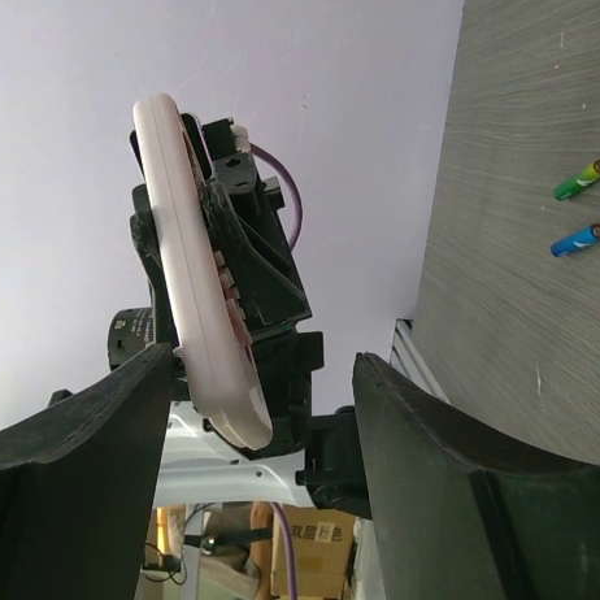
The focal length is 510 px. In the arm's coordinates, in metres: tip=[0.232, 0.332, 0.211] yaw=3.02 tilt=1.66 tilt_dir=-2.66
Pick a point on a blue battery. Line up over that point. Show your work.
Blue battery: at (591, 234)
Spot straight below the gripper: (262, 359)
Error right in the image ≈ 0.091 m
Error up in the image ≈ 0.141 m
Image right, in the arm's axes = (cos(yaw), sin(yaw)) = (cos(3.02), sin(3.02)) = (-0.993, 0.121)
Image up, in the arm's axes = (-sin(yaw), cos(yaw)) = (-0.121, -0.993)
Move = error right · image right + error up · image up = 0.091 · (-0.993, 0.121) + 0.141 · (-0.121, -0.993) = (-0.107, -0.129) m
Target = tip + move = (0.232, 0.332) + (-0.107, -0.129) = (0.125, 0.203) m
Distance to move = √((-0.107)² + (-0.129)²) = 0.168 m
Lined up before moving (within 0.02 m)? 0.168 ≥ 0.02, so no
